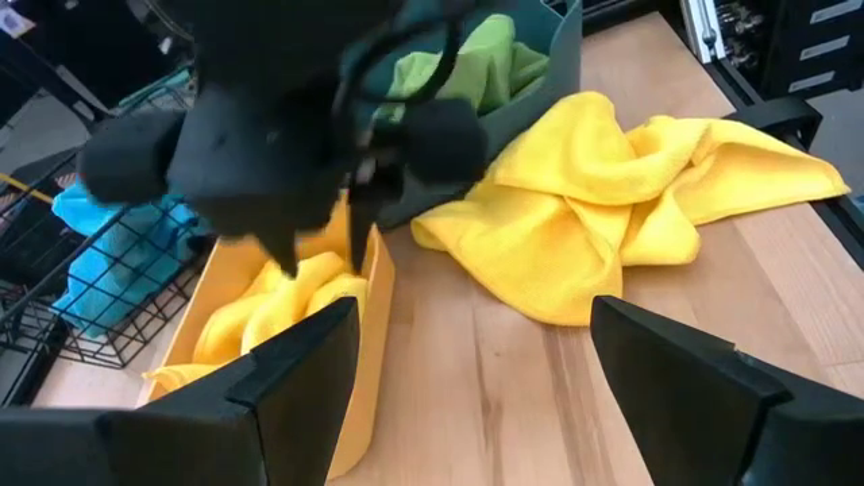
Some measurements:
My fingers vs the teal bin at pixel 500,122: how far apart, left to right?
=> I need to move sideways to line up with the teal bin at pixel 500,122, and the move is 3.9cm to the right.
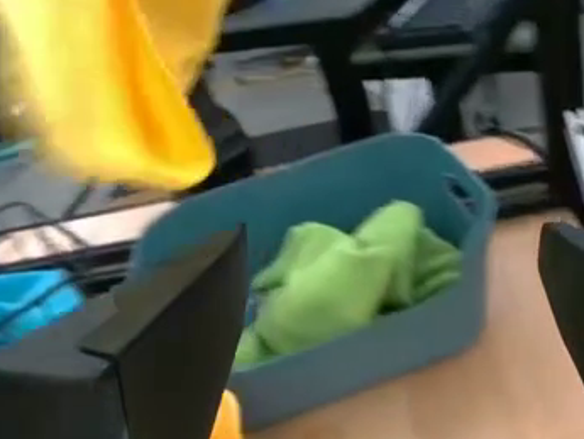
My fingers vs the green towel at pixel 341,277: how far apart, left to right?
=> I need to move sideways to line up with the green towel at pixel 341,277, and the move is 1.6cm to the left.
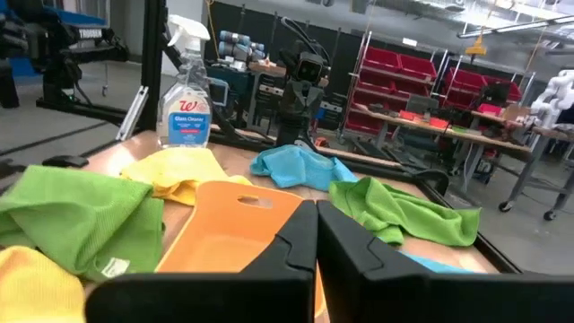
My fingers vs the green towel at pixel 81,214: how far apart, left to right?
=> I need to move sideways to line up with the green towel at pixel 81,214, and the move is 21.4cm to the left.
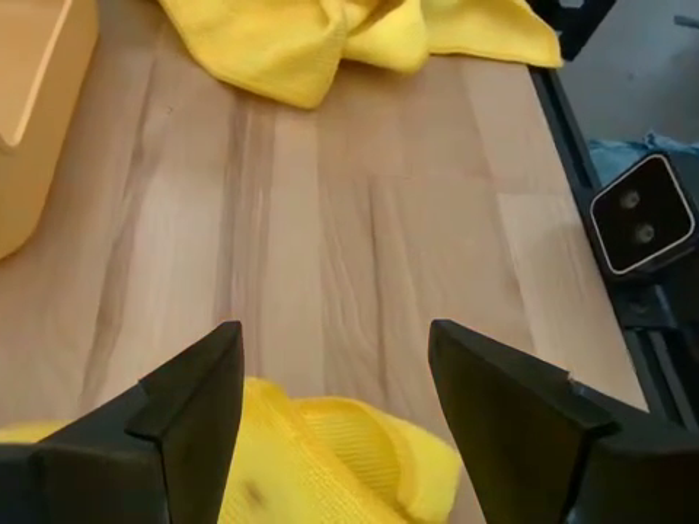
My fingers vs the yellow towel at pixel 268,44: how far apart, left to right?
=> I need to move sideways to line up with the yellow towel at pixel 268,44, and the move is 2.3cm to the left.
